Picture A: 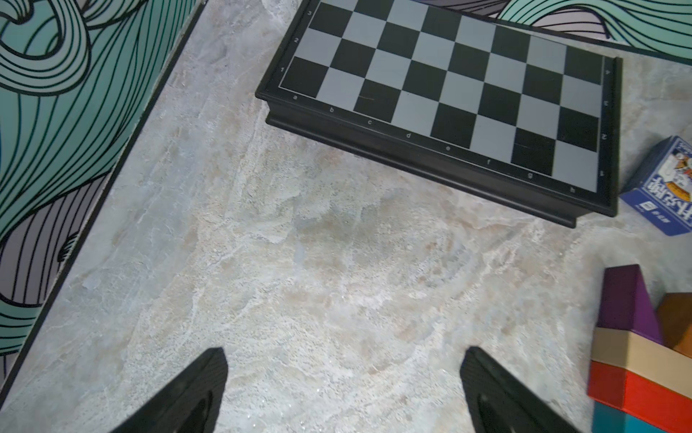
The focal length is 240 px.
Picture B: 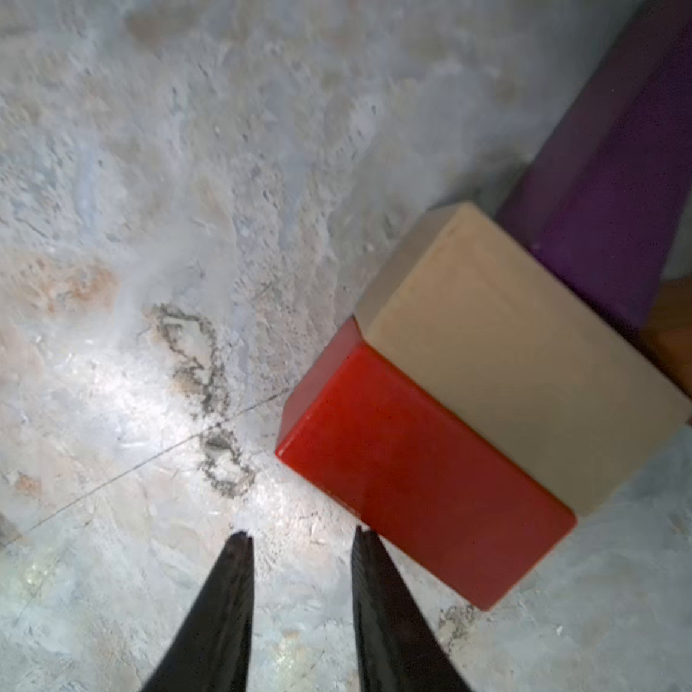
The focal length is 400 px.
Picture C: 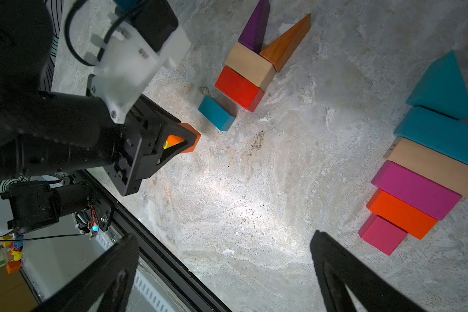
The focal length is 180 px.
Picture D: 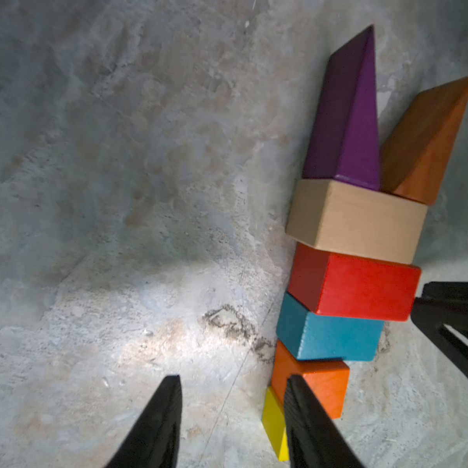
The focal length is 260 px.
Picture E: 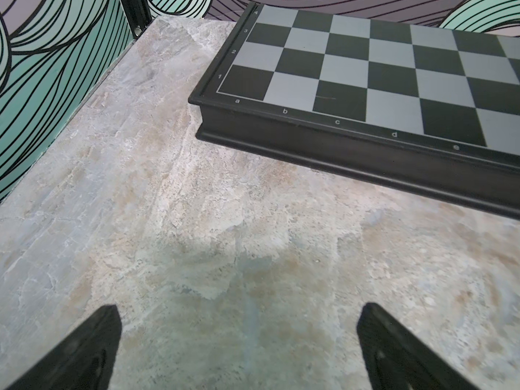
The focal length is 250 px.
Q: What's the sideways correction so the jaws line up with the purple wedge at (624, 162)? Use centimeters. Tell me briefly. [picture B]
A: I'd say 5.9 centimetres to the right.
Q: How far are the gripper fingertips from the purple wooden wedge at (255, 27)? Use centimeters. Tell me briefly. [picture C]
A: That's about 24.5 centimetres.
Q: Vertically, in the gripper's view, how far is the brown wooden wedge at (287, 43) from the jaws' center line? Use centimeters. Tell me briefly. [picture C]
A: Estimate: 10.5 centimetres up.
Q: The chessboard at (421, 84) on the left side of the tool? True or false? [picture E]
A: False.
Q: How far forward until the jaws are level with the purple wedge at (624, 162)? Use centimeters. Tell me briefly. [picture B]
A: 1.7 centimetres from the fingertips.
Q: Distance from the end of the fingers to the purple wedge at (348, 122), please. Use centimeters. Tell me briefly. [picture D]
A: 11.0 centimetres in a straight line.
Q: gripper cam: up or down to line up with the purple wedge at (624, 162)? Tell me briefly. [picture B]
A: The answer is up.
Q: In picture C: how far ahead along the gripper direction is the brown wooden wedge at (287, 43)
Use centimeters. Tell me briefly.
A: 18.4 centimetres.
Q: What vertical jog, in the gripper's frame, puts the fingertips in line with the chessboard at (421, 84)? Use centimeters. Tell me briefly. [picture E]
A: Jog 5.8 centimetres up.
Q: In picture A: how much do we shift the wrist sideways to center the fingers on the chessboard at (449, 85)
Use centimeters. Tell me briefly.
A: About 11.3 centimetres to the right.
